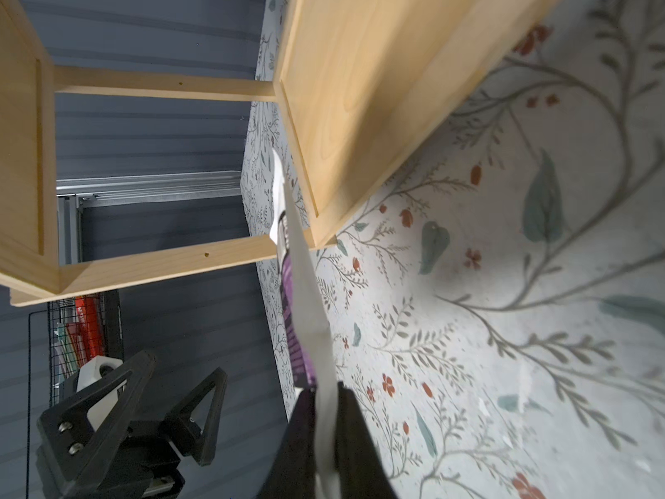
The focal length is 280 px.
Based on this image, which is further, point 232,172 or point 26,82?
point 232,172

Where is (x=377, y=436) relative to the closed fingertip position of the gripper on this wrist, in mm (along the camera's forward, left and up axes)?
(155, -40, -105)

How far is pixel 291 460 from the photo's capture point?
65 millimetres

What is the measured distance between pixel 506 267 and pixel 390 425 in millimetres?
166

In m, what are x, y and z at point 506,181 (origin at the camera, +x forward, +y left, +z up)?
(0.119, -0.074, 0.027)

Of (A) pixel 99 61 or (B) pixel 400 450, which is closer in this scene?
(B) pixel 400 450

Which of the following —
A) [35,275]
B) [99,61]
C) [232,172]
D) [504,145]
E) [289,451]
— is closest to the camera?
[289,451]

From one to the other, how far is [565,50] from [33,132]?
0.953 ft

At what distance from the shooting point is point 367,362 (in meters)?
0.248

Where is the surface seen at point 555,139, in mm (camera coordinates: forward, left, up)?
(101, -81, 37)

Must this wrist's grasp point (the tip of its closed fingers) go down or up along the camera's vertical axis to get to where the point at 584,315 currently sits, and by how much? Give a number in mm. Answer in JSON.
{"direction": "up", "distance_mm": 27}

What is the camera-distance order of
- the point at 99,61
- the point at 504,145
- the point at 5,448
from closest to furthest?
the point at 504,145 < the point at 99,61 < the point at 5,448

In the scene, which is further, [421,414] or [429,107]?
[421,414]

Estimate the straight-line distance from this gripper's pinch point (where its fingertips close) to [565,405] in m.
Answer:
0.094

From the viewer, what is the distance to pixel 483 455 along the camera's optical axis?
151 millimetres

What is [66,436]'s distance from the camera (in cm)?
19.4

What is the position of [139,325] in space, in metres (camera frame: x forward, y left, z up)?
(0.601, 0.416, -0.152)

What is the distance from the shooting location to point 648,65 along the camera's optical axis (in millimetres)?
79

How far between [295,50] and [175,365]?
24.22 inches

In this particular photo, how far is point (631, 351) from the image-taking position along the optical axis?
0.092m

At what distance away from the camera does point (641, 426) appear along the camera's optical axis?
93 mm

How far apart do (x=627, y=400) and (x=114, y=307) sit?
608mm

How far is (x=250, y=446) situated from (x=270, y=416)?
65 millimetres

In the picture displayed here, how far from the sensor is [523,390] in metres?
0.126

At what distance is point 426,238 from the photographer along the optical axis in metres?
0.165

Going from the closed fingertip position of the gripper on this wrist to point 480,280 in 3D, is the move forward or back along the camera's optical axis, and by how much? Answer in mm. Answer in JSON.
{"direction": "forward", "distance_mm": 41}

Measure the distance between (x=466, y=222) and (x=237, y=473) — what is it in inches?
26.75
